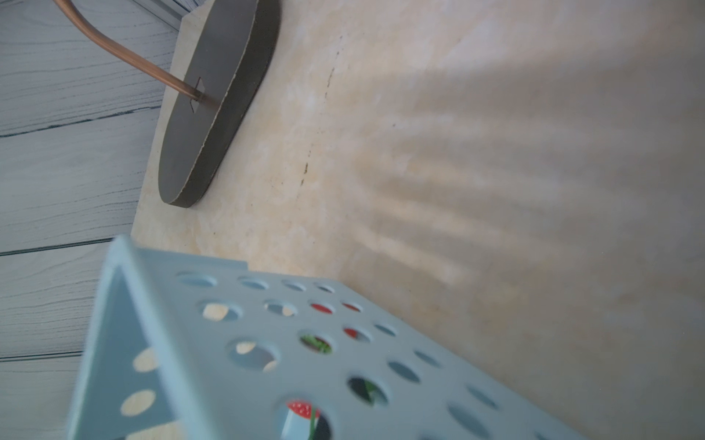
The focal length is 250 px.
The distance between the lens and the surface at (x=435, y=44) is 102 millimeters.
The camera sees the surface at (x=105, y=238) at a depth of 424 millimeters.
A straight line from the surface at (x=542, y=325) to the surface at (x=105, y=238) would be 591 millimeters long.
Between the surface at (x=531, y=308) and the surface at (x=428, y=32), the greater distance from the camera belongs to the surface at (x=428, y=32).
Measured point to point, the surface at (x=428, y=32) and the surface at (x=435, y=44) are 7 millimeters apart.
